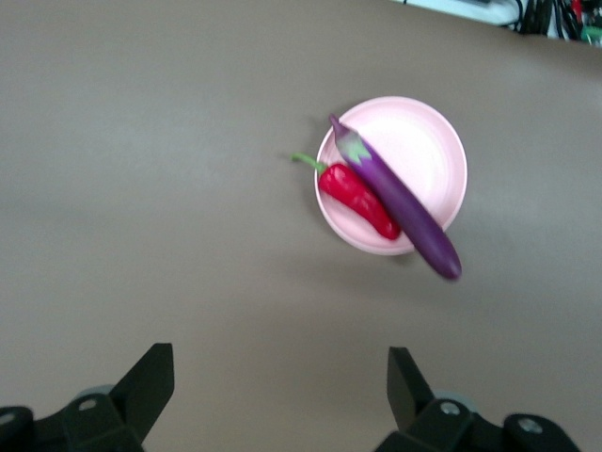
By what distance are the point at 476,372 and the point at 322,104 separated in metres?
0.446

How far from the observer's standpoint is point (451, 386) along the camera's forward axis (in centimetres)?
54.0

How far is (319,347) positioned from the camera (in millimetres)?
525

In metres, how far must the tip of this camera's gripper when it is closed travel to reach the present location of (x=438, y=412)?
0.079

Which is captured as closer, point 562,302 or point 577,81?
point 577,81

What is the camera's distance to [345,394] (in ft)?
1.757

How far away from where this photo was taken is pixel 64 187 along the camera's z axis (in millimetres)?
482

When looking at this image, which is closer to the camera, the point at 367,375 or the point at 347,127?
the point at 347,127

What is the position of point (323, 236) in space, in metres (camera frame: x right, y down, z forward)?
(0.026, 0.009, 0.504)

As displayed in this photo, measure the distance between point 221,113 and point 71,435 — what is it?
44.0cm

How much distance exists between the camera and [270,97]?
477mm

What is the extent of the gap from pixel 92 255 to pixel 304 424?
38.8cm

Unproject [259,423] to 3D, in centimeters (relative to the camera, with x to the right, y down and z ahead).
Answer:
(-6.6, 28.6, 53.7)

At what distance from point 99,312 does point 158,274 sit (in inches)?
3.97

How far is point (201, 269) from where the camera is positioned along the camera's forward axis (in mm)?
504

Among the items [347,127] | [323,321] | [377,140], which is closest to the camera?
[347,127]

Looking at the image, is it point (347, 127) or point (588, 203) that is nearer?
point (347, 127)

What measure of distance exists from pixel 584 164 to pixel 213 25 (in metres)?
0.536

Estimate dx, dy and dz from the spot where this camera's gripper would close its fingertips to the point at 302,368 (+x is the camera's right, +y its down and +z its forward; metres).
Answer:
(0.008, 0.139, 0.364)

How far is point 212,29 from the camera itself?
1.519 ft

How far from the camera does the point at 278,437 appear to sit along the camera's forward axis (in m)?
0.541

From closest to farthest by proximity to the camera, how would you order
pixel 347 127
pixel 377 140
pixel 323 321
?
1. pixel 347 127
2. pixel 377 140
3. pixel 323 321

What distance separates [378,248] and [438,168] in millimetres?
135

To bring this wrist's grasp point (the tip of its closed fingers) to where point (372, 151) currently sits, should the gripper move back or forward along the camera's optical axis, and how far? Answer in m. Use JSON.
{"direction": "forward", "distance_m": 0.279}

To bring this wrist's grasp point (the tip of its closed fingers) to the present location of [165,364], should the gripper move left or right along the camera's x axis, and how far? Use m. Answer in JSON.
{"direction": "left", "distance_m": 0.044}

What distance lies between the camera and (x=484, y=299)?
524 mm

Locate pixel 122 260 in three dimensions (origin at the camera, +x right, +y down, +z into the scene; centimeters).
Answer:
(-24.9, 4.2, 49.8)
